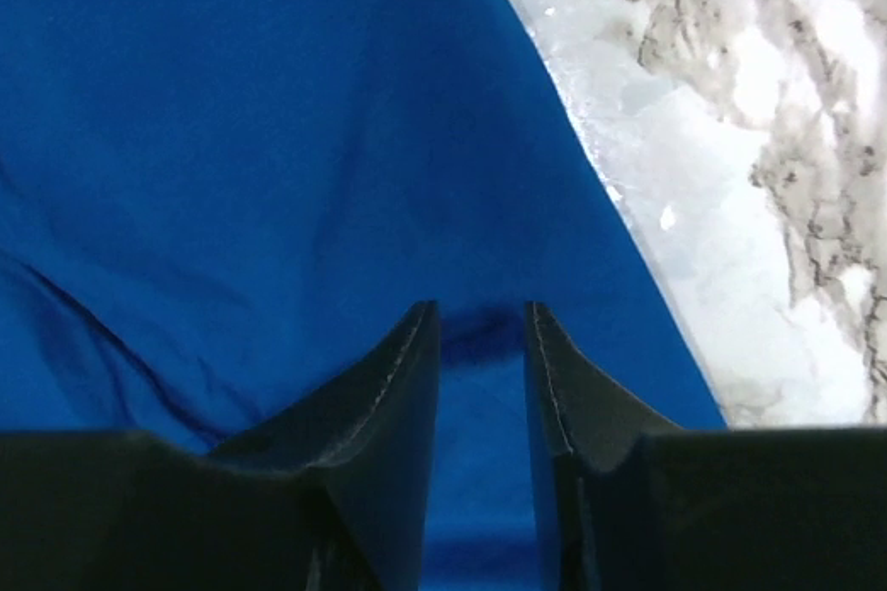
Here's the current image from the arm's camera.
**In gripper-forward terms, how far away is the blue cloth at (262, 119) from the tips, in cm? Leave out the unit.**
3

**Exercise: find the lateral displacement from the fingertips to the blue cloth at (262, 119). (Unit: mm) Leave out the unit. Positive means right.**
-49

